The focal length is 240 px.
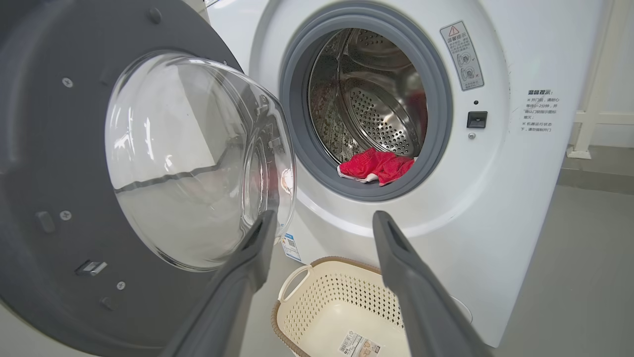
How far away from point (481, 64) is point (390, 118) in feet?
1.57

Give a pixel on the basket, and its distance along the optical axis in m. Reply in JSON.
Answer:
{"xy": [317, 297], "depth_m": 0.634}

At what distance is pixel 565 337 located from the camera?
48.1cm

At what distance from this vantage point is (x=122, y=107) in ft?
0.76

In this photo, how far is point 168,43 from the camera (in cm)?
29.3

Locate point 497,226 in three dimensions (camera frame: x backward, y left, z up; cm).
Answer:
(-35.6, -27.0, -4.2)

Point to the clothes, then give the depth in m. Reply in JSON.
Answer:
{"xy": [376, 166], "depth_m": 0.544}

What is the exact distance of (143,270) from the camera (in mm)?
244

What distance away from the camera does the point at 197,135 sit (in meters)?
0.30

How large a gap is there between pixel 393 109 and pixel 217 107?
578 millimetres

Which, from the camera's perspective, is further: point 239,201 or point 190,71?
point 239,201

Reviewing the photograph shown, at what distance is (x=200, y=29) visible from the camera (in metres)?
0.35

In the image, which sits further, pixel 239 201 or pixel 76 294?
pixel 239 201

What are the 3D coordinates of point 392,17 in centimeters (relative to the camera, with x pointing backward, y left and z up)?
(-32.1, -10.3, 24.6)

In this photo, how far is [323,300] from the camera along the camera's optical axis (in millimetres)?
647

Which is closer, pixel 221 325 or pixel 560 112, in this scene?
pixel 221 325

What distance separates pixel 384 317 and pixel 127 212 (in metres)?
0.57

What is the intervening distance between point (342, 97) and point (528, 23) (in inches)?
24.19

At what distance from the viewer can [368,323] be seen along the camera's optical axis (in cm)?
60.1
